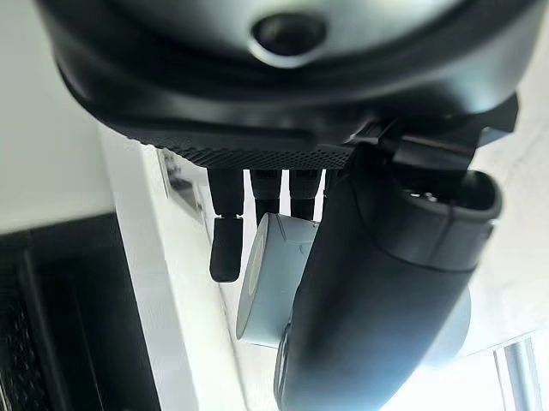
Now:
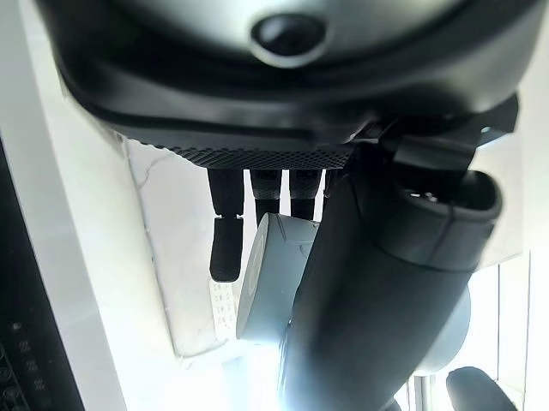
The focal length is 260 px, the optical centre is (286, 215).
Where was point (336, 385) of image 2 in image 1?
moved
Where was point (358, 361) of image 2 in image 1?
moved
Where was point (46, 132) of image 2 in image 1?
[150, 227]
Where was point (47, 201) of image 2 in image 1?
[148, 287]
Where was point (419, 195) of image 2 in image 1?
on the gripper
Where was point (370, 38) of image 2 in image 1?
on the gripper
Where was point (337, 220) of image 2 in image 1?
on the gripper
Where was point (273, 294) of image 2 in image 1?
moved
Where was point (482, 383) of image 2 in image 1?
out of view
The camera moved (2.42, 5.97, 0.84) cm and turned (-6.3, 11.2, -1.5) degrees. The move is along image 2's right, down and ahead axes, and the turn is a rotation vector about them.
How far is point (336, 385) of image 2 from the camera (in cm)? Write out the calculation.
In image 1: it moved, so can't triangulate
Depth by eye: about 8.0 cm
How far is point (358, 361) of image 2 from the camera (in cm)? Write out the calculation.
In image 1: it moved, so can't triangulate
Depth by eye: about 7.6 cm
